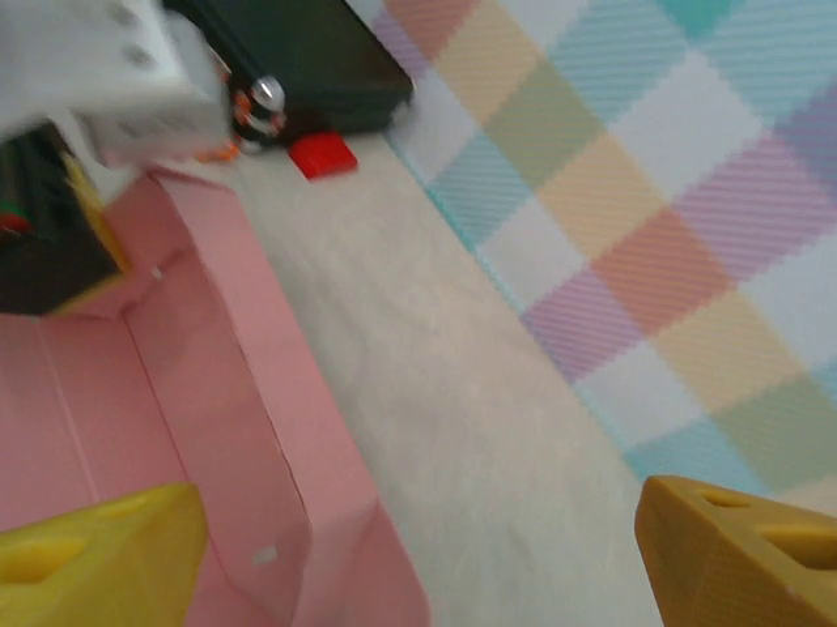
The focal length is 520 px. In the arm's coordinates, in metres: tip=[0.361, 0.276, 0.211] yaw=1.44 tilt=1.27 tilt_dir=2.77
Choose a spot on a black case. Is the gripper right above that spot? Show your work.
Black case: pixel (344, 85)
Going straight down, the gripper lands: below the image
Offset right in the image ≈ 0.011 m
Offset up in the image ≈ 0.390 m
Image right, in the arm's axes = (cos(yaw), sin(yaw)) = (cos(1.44), sin(1.44)) = (0.130, 0.991)
Image up, in the arm's axes = (-sin(yaw), cos(yaw)) = (-0.991, 0.130)
Move = offset right * image right + offset up * image up = 0.011 * (0.130, 0.991) + 0.390 * (-0.991, 0.130) = (-0.385, 0.062) m
Goal = tip + move = (0.361, 0.276) + (-0.385, 0.062) = (-0.024, 0.338) m
Length of the move = sqrt((-0.385)^2 + 0.062^2) = 0.390 m
Lined up (within 0.02 m)? 0.390 >= 0.02, so no
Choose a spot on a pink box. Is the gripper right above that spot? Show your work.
Pink box: pixel (181, 375)
Going straight down, the gripper lands: below the image
Offset right in the image ≈ -0.027 m
Offset up in the image ≈ 0.107 m
Image right, in the arm's axes = (cos(yaw), sin(yaw)) = (cos(1.44), sin(1.44)) = (0.130, 0.991)
Image up, in the arm's axes = (-sin(yaw), cos(yaw)) = (-0.991, 0.130)
Move = offset right * image right + offset up * image up = -0.027 * (0.130, 0.991) + 0.107 * (-0.991, 0.130) = (-0.110, -0.013) m
Goal = tip + move = (0.361, 0.276) + (-0.110, -0.013) = (0.251, 0.263) m
Length of the move = sqrt((-0.110)^2 + (-0.013)^2) = 0.111 m
Lined up (within 0.02 m)? 0.111 >= 0.02, so no
